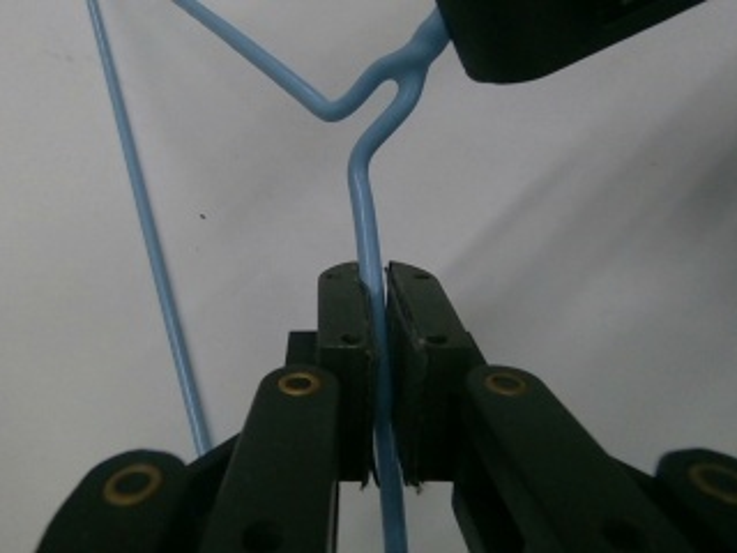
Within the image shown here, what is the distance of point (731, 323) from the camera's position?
5.92 inches

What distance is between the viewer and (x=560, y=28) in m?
0.076

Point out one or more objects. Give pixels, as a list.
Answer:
- hanger [365, 217]

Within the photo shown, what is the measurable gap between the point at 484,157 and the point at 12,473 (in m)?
0.188

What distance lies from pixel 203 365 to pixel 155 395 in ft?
0.061

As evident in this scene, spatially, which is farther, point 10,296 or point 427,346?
point 10,296

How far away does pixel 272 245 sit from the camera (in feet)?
0.558

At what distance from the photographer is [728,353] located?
0.485 ft

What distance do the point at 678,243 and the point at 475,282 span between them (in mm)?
61

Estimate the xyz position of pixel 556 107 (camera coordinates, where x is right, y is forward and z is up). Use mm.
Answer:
(64, 178, 58)

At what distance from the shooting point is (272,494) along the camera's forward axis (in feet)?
0.157

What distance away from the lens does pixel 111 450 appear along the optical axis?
152mm

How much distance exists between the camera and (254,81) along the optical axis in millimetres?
194

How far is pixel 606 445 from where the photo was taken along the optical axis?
0.142m

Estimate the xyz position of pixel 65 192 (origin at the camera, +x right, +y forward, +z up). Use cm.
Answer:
(-11.9, 18.5, 3.3)

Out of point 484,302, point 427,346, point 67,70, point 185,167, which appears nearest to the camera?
point 427,346

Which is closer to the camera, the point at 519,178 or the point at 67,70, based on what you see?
the point at 519,178

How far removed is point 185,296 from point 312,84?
0.308 feet
